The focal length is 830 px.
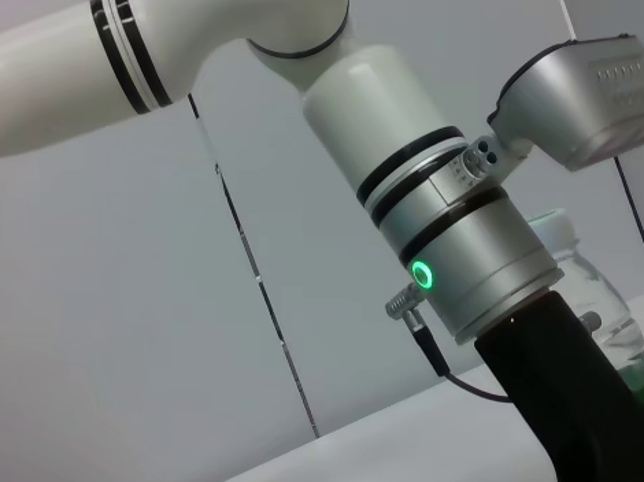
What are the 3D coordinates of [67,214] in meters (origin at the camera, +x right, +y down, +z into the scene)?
(-0.237, -0.025, 0.790)

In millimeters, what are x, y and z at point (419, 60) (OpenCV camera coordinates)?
(100, -184, 837)

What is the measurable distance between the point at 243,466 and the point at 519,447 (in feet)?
1.031

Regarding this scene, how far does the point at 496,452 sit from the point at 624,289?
13.38 inches

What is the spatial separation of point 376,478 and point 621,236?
402 mm

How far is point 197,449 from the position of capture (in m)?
0.819

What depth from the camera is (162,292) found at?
80.8 cm

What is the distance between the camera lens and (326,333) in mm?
836

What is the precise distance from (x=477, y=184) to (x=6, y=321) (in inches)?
22.31

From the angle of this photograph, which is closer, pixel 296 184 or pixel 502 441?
pixel 502 441

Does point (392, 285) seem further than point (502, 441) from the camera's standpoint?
Yes

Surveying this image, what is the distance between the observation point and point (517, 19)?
851mm

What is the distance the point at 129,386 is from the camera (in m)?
0.806

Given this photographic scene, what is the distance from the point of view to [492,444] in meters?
0.639

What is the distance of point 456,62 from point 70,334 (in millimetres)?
464

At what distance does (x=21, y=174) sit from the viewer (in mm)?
781

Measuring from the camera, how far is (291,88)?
2.684ft

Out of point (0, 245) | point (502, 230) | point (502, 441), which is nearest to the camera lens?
point (502, 230)

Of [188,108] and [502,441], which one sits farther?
[188,108]

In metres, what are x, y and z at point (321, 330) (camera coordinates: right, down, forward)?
(-0.001, 0.090, 0.836)

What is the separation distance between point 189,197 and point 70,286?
0.451 ft

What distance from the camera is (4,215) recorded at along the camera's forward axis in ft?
2.562

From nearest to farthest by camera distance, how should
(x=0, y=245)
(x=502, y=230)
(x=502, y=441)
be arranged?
(x=502, y=230) < (x=502, y=441) < (x=0, y=245)
